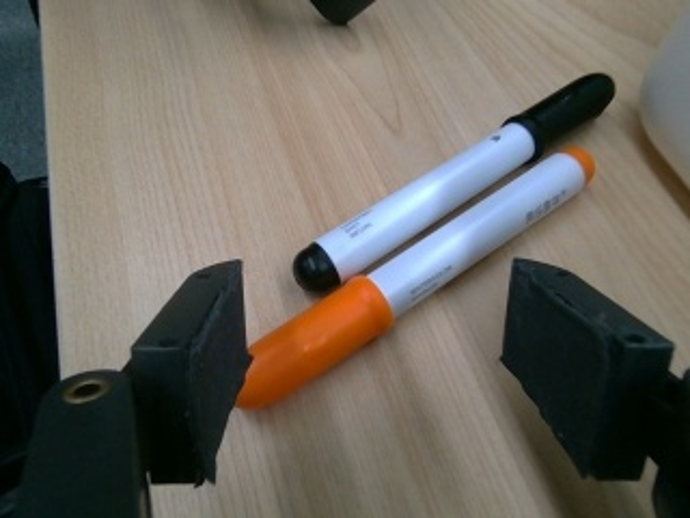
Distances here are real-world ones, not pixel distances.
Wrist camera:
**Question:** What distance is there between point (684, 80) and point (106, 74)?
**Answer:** The distance of point (684, 80) from point (106, 74) is about 8.1 inches.

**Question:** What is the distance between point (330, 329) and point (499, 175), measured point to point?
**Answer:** As the crow flies, point (330, 329) to point (499, 175) is 3.0 inches.

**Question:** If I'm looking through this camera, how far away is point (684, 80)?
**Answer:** The camera's distance to point (684, 80) comes out to 5.7 inches.

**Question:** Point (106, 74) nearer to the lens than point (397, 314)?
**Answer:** no

